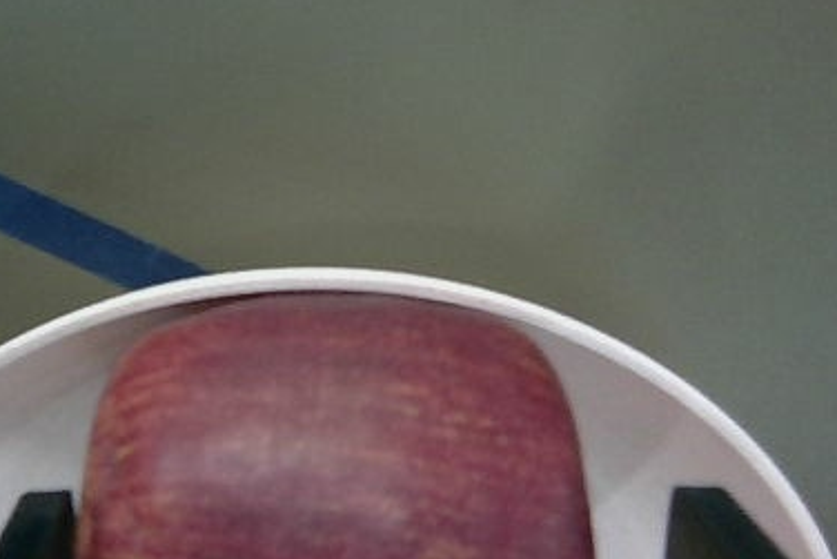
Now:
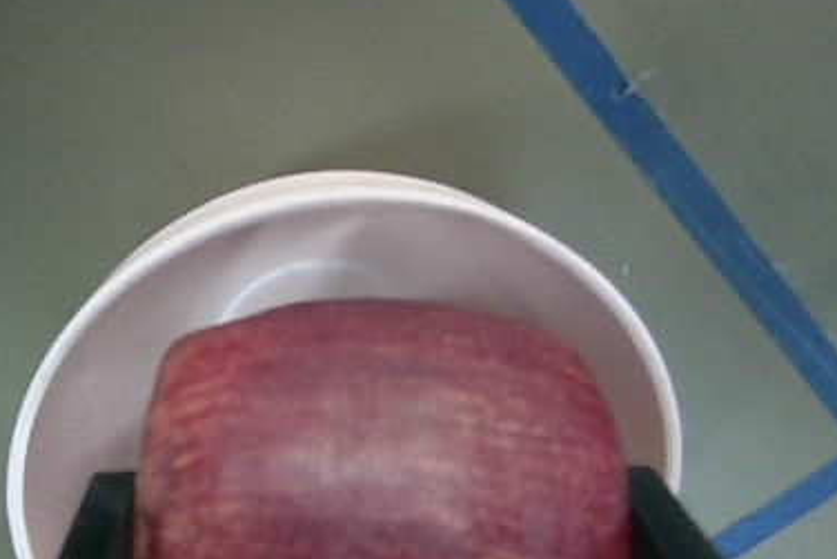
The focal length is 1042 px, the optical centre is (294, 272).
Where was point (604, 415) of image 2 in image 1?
moved
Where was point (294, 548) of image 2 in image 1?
moved
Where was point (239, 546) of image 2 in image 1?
moved
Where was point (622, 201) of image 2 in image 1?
out of view
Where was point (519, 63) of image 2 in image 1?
out of view
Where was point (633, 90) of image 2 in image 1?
out of view
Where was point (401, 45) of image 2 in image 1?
out of view
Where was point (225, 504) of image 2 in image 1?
moved
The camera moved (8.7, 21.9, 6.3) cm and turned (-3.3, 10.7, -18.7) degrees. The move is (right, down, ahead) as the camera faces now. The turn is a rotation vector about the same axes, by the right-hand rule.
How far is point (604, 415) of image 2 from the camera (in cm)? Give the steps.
In image 1: it moved, so can't triangulate
Depth ≈ 14.5 cm
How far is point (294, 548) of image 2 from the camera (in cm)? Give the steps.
In image 1: it moved, so can't triangulate
Depth ≈ 12.8 cm
